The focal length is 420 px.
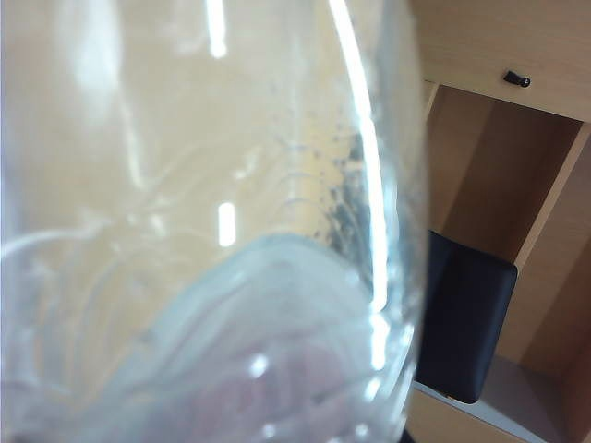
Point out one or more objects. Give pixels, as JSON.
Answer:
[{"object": "clear bottle wall", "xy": [212, 230]}]

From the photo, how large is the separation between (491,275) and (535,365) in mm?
790

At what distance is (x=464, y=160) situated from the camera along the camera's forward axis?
4.601 feet

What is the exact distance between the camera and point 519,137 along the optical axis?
1.321 m

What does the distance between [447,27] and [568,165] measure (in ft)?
1.525

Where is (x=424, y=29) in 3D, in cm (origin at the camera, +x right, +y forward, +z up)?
(32.4, 110.9, 50.0)

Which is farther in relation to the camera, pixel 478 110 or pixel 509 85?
pixel 478 110

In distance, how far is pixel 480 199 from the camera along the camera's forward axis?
1.422m

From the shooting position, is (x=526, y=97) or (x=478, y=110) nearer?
(x=526, y=97)

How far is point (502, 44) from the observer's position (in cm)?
105.8

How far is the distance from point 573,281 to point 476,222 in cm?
36.2

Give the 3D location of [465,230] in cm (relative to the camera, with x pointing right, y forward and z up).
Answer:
(57.8, 147.5, -3.5)

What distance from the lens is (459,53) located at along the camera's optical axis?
1098 mm

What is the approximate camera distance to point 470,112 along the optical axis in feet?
4.438

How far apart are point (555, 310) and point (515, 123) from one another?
661 mm

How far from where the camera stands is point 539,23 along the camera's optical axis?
101.5cm

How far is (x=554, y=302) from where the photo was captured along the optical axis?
1.441m

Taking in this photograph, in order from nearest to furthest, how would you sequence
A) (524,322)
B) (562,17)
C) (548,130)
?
(562,17)
(548,130)
(524,322)
